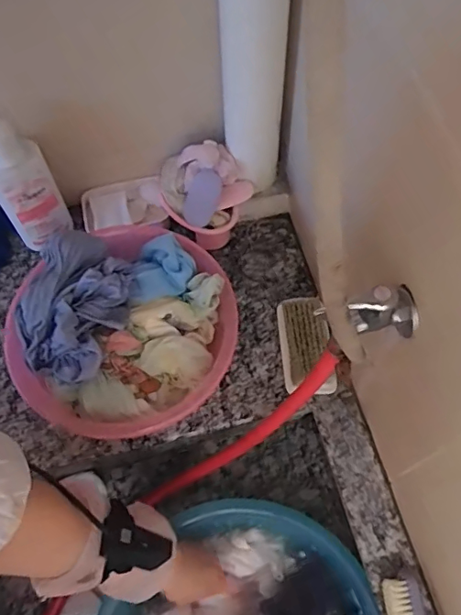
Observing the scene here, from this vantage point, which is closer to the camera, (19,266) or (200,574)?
(200,574)

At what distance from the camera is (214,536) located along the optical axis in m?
0.676

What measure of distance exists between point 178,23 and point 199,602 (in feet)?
2.326

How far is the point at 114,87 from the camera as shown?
67.6cm

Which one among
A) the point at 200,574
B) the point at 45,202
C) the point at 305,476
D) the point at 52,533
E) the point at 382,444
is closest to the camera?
the point at 52,533

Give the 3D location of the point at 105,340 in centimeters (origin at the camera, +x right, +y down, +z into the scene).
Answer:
(-14.7, 3.9, 60.5)

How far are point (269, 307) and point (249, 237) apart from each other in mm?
125

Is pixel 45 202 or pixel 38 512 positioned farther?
pixel 45 202

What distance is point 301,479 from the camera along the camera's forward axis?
79.5 cm

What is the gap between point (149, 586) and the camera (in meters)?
0.522

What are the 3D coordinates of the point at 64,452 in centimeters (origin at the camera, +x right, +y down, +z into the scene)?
(-21.1, 18.4, 65.0)

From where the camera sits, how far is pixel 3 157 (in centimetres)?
65.3

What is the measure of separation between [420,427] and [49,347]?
451 mm

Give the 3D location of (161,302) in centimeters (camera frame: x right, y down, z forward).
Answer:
(-8.5, -0.5, 63.8)

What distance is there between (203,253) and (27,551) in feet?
1.276

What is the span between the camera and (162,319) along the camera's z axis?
24.88 inches

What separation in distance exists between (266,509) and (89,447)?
245 millimetres

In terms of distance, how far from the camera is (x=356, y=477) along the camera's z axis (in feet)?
2.086

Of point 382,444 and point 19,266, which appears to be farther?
point 19,266

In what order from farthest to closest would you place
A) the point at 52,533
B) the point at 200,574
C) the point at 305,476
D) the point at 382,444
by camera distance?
the point at 305,476
the point at 382,444
the point at 200,574
the point at 52,533

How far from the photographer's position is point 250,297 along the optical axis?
751mm

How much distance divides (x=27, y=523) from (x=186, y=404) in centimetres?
20.8

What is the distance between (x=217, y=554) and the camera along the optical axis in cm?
65.1
